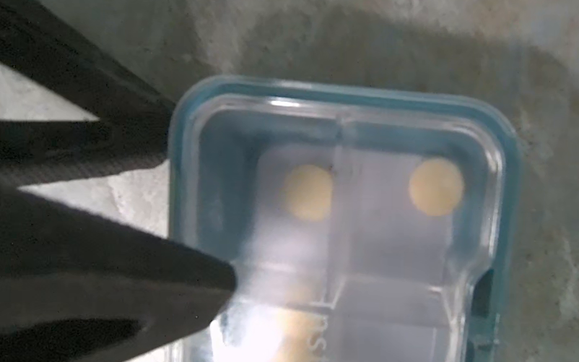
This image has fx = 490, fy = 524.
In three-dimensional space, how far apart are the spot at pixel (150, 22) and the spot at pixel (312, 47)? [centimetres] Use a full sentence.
The straight-line distance between the spot at pixel (150, 22) and the spot at pixel (312, 47) is 3.9 centimetres.

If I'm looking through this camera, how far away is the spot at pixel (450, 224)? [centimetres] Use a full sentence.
In camera coordinates, the spot at pixel (450, 224) has a depth of 11.0 centimetres.

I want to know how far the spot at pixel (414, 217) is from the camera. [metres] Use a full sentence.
Measured from the camera, the spot at pixel (414, 217) is 0.111 metres away.

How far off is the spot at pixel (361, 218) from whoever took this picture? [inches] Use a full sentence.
The z-distance from the camera to the spot at pixel (361, 218) is 4.5 inches.

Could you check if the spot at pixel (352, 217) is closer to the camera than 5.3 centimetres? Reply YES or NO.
NO

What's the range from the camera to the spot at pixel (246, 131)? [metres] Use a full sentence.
The spot at pixel (246, 131) appears at a camera distance of 0.112 metres.

